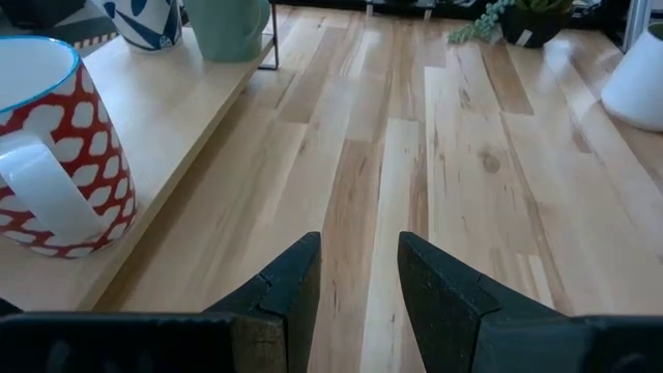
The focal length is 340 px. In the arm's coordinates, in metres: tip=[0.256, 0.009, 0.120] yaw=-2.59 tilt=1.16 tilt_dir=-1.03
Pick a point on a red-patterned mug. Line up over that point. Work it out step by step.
Red-patterned mug: at (67, 200)
Where the gripper would land: below the image
Gap right in the image ≈ -0.126 m
Gap up in the image ≈ 0.035 m
Image right, in the arm's axes = (cos(yaw), sin(yaw)) = (cos(-2.59), sin(-2.59)) = (-0.852, -0.524)
Image up, in the arm's axes = (-sin(yaw), cos(yaw)) = (0.524, -0.852)
Move = gap right * image right + gap up * image up = -0.126 * (-0.852, -0.524) + 0.035 * (0.524, -0.852) = (0.126, 0.036) m
New position = tip + move = (0.256, 0.009) + (0.126, 0.036) = (0.382, 0.045) m
Distance to move = sqrt(0.126^2 + 0.036^2) = 0.131 m
Lined up before the move (within 0.02 m)? 0.131 >= 0.02, so no
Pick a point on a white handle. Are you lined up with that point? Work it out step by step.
White handle: at (39, 182)
Where the gripper would land: below the image
Gap right in the image ≈ -0.130 m
Gap up in the image ≈ 0.033 m
Image right, in the arm's axes = (cos(yaw), sin(yaw)) = (cos(-2.59), sin(-2.59)) = (-0.852, -0.524)
Image up, in the arm's axes = (-sin(yaw), cos(yaw)) = (0.524, -0.852)
Move = gap right * image right + gap up * image up = -0.130 * (-0.852, -0.524) + 0.033 * (0.524, -0.852) = (0.128, 0.040) m
New position = tip + move = (0.256, 0.009) + (0.128, 0.040) = (0.384, 0.049) m
Distance to move = sqrt(0.128^2 + 0.040^2) = 0.134 m
Lined up (within 0.02 m)? 0.134 >= 0.02, so no
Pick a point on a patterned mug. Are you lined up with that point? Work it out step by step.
Patterned mug: at (146, 19)
Where the gripper would land: below the image
Gap right in the image ≈ -0.217 m
Gap up in the image ≈ 0.328 m
Image right, in the arm's axes = (cos(yaw), sin(yaw)) = (cos(-2.59), sin(-2.59)) = (-0.852, -0.524)
Image up, in the arm's axes = (-sin(yaw), cos(yaw)) = (0.524, -0.852)
Move = gap right * image right + gap up * image up = -0.217 * (-0.852, -0.524) + 0.328 * (0.524, -0.852) = (0.357, -0.166) m
New position = tip + move = (0.256, 0.009) + (0.357, -0.166) = (0.613, -0.157) m
Distance to move = sqrt(0.357^2 + (-0.166)^2) = 0.394 m
Lined up (within 0.02 m)? 0.394 >= 0.02, so no
